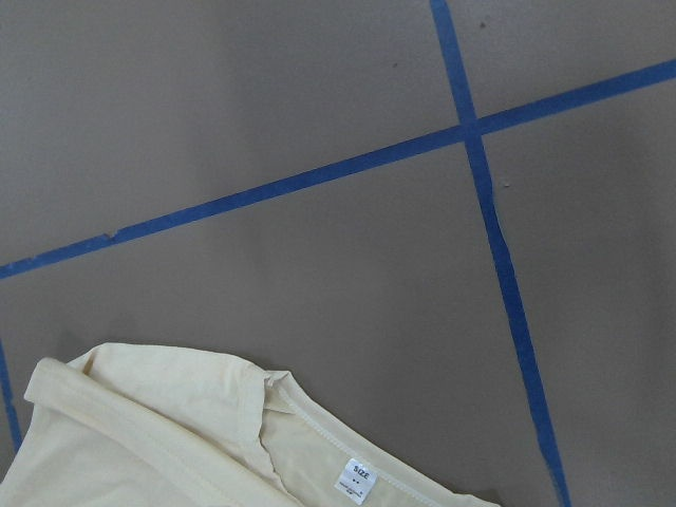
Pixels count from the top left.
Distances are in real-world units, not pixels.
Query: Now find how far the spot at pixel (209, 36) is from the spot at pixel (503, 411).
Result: Straight line: 30.6 centimetres.
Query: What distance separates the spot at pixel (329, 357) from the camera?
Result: About 31.7 centimetres.
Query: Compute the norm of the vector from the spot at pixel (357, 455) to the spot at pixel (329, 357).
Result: Looks like 6.5 centimetres.
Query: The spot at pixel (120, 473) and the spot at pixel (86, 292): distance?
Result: Close to 13.8 centimetres.
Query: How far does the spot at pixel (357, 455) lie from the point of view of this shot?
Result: 31.2 centimetres.
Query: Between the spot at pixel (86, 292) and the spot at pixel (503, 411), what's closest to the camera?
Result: The spot at pixel (503, 411) is nearer.
